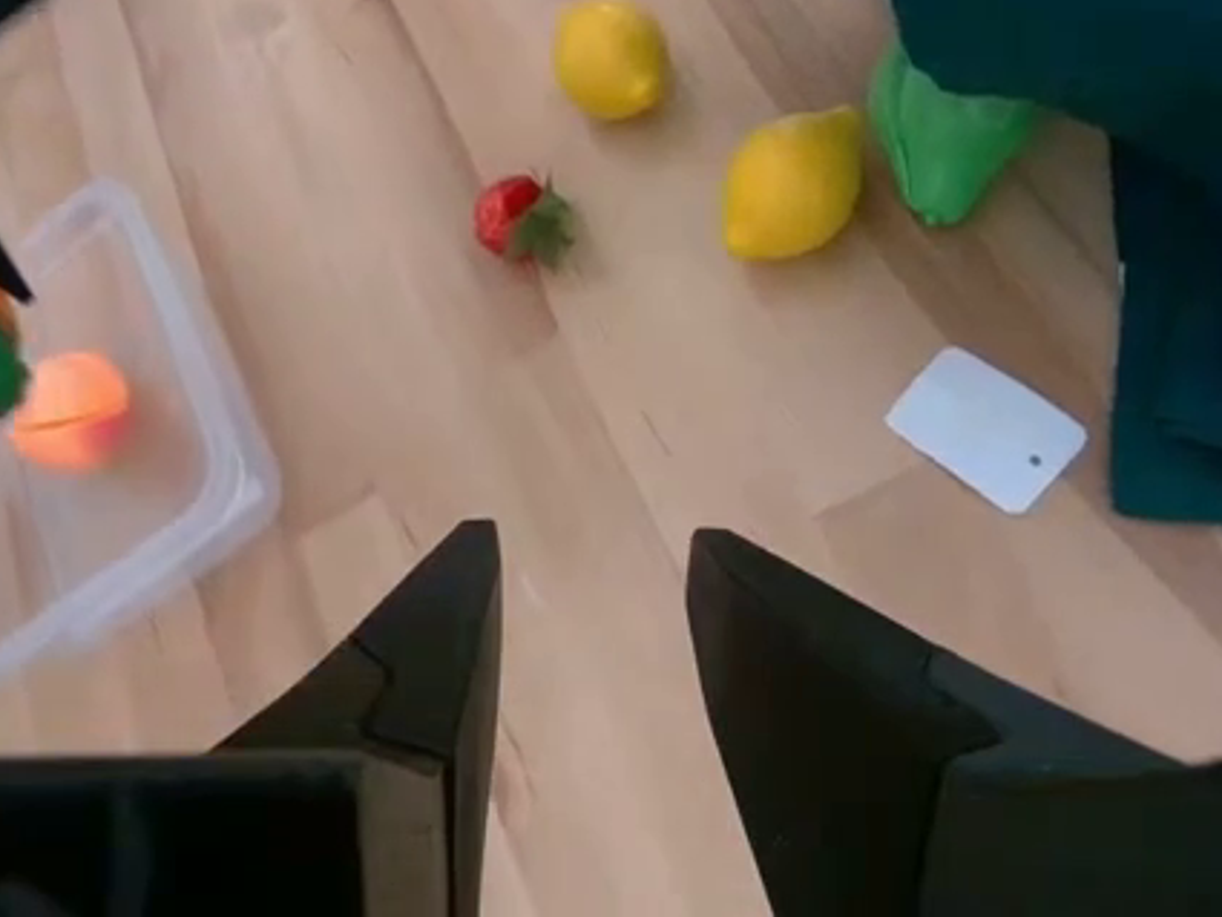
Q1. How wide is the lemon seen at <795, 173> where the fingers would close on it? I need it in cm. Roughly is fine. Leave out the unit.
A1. 4

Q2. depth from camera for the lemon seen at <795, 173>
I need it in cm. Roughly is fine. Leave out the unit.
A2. 30

